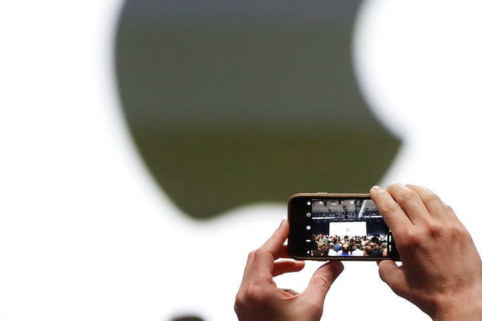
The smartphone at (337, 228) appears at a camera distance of 0.78 m.
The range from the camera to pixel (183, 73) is 0.95 m.
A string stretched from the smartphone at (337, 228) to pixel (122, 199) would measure 0.33 m.
